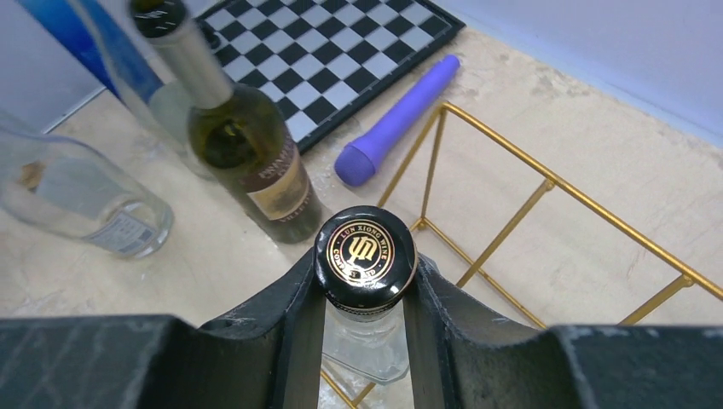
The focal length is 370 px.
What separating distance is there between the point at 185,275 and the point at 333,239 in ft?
1.25

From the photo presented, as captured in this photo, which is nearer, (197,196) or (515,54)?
(197,196)

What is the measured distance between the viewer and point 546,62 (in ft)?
1.70

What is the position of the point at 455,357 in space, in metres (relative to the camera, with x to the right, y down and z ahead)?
(0.015, 0.026, 0.064)

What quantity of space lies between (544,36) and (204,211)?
520 millimetres

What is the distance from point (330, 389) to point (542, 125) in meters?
0.41

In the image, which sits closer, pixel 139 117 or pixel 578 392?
pixel 578 392

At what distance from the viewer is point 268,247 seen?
17.16 inches

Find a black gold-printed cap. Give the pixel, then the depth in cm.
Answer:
[365,254], 10.7 cm

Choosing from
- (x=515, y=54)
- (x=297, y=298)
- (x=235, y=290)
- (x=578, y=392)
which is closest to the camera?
(x=578, y=392)

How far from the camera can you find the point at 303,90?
499 mm

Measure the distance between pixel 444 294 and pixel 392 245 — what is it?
0.071 feet

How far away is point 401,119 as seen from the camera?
1.495 ft

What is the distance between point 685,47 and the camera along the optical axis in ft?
1.38

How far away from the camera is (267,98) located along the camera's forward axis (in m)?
0.27

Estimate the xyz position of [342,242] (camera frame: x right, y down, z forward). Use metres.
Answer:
(-0.008, 0.010, 0.111)

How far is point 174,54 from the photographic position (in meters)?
0.20

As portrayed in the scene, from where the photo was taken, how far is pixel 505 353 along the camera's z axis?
0.145 feet
